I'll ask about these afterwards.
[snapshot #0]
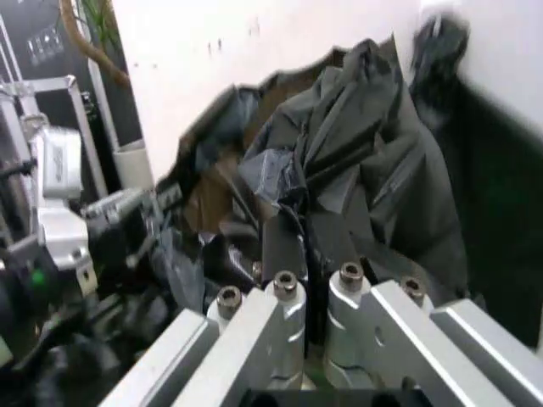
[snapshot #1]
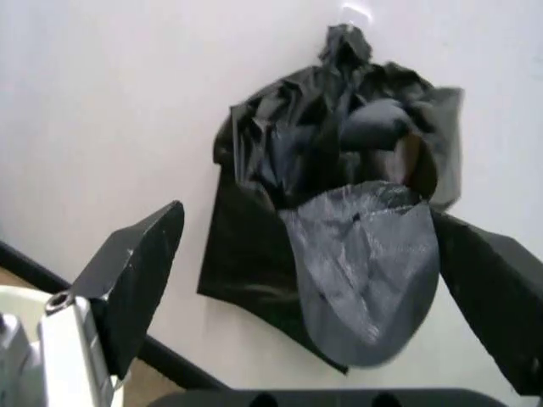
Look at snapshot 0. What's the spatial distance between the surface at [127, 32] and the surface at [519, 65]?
85.1 centimetres
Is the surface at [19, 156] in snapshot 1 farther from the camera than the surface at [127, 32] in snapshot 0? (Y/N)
N
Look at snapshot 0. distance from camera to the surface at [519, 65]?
39.9 centimetres
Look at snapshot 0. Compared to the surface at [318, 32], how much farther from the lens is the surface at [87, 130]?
60.1 centimetres
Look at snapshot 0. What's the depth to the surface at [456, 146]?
43.3 centimetres
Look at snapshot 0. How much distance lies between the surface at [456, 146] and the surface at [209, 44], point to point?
52.5 centimetres
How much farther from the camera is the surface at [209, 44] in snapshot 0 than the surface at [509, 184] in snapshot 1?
21.5 centimetres
